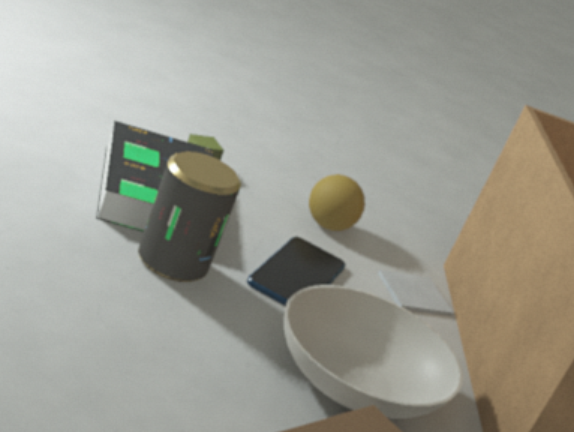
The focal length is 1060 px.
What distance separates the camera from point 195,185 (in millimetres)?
993

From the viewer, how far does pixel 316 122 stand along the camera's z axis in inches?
61.60

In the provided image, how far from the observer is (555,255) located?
3.229 feet

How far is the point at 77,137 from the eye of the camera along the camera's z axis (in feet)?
4.07

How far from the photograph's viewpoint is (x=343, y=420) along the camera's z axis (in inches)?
32.32

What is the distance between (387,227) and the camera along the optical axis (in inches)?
52.53

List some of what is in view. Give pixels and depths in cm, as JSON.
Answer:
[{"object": "tile", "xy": [415, 293], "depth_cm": 119.4}, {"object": "ball", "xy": [336, 203], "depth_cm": 122.6}]

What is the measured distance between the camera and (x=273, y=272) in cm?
111.2

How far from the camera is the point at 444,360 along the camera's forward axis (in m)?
1.02
